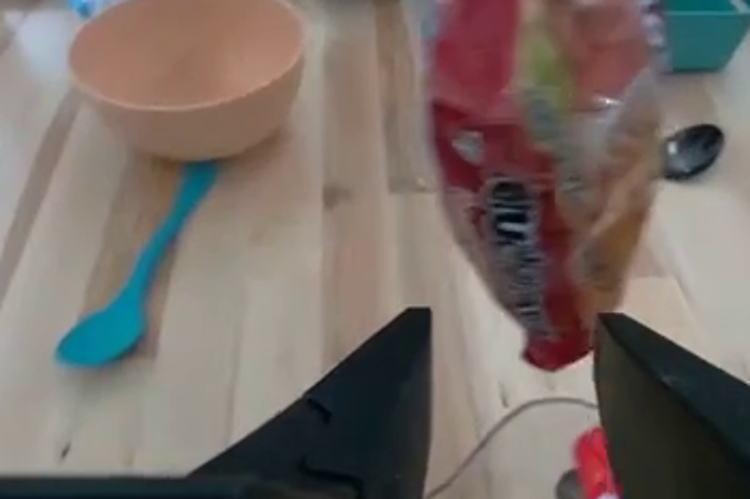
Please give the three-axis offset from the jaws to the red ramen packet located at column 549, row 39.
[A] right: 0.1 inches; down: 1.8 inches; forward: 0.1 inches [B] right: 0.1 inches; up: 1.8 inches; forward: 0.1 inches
B
